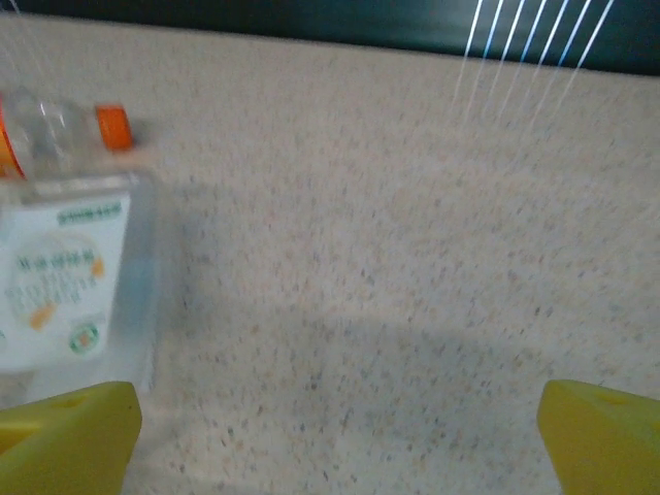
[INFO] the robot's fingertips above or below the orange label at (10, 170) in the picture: below
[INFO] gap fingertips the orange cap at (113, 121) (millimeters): 277
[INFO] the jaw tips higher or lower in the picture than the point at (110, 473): higher
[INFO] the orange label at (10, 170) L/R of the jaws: left
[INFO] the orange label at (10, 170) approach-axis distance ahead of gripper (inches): 7.5
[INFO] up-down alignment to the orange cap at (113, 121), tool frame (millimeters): up by 30
